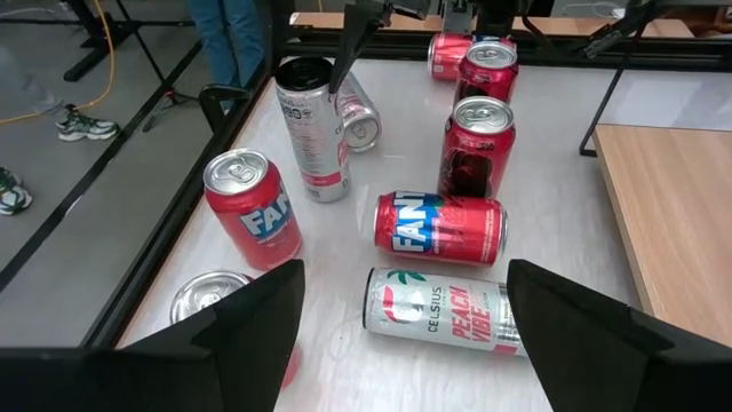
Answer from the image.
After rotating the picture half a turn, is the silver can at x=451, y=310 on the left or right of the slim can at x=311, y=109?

left

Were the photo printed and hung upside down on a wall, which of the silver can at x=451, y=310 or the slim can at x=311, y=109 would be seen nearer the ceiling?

the silver can

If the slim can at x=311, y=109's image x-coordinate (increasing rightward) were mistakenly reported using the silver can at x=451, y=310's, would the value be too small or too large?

too large

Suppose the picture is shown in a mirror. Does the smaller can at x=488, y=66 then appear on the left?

yes

